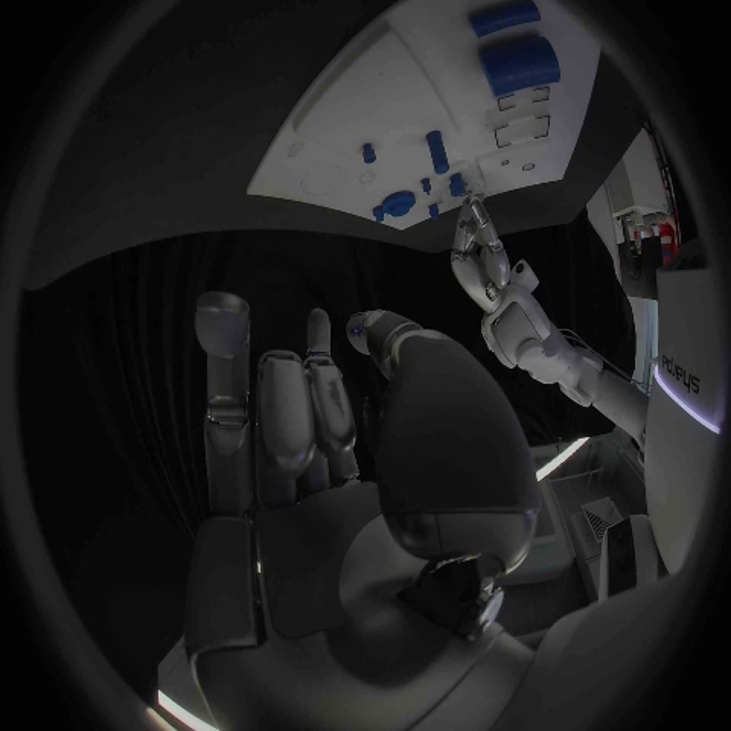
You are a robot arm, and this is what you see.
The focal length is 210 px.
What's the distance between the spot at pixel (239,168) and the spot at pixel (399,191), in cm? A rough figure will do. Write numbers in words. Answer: Twenty-five centimetres.
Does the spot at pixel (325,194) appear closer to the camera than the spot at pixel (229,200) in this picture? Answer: No.
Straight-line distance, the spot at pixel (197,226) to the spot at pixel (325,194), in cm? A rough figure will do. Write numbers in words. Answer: Twenty centimetres.
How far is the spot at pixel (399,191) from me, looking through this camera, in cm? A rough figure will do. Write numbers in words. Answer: Thirty centimetres.
